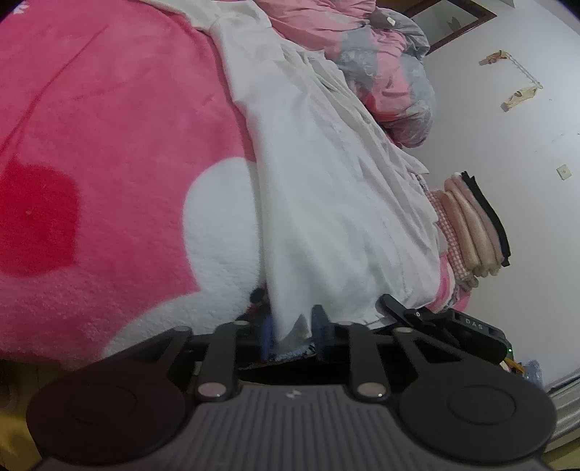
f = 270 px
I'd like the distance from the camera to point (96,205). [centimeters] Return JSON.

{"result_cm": 8.9}

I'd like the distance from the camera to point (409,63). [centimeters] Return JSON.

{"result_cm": 75.9}

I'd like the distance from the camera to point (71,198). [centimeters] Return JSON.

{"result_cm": 8.0}

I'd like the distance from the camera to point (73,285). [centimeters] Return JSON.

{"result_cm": 7.8}

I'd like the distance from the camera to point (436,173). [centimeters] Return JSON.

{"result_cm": 159.9}

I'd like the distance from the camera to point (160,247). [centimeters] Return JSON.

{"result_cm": 10.8}

